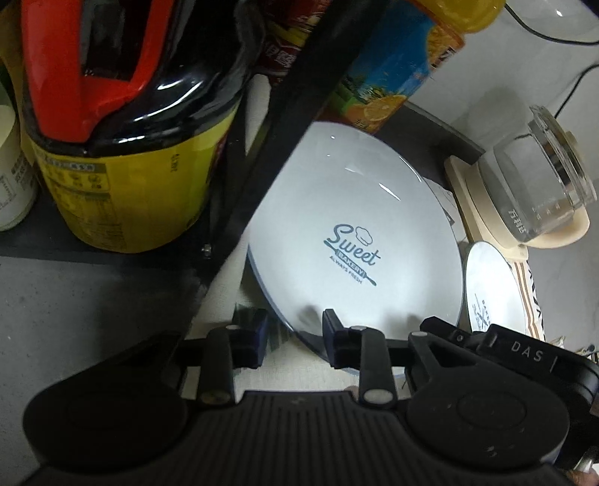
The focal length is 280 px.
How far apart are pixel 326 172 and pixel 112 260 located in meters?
0.167

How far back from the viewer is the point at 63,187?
7.4 centimetres

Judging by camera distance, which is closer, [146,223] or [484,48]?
[146,223]

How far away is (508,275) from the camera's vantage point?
11.56 inches

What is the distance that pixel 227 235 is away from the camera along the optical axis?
0.124m

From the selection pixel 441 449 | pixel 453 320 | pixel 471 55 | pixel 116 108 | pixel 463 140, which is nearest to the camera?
pixel 441 449

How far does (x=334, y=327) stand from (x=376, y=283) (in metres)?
0.110

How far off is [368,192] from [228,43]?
191 millimetres

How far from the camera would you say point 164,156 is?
0.259 ft

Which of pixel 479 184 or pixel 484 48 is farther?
pixel 479 184

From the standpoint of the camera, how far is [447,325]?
6.52 inches

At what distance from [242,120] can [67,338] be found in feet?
0.533

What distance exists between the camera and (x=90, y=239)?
11.0cm

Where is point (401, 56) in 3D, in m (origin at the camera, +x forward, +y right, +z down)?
(0.159, 0.077, -0.143)

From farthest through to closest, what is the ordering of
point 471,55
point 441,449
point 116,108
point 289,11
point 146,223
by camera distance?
point 471,55 > point 289,11 > point 146,223 > point 116,108 > point 441,449

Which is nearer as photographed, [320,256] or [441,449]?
[441,449]

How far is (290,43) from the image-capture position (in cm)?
16.4

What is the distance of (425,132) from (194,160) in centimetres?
34.3

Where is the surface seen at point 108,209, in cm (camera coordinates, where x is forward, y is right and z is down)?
(8.8, -7.2, -1.5)

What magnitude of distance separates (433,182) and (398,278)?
16.1 cm

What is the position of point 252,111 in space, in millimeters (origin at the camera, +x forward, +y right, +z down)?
(145, -25, -79)

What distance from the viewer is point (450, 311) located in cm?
20.3

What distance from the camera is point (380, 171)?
23.7 cm
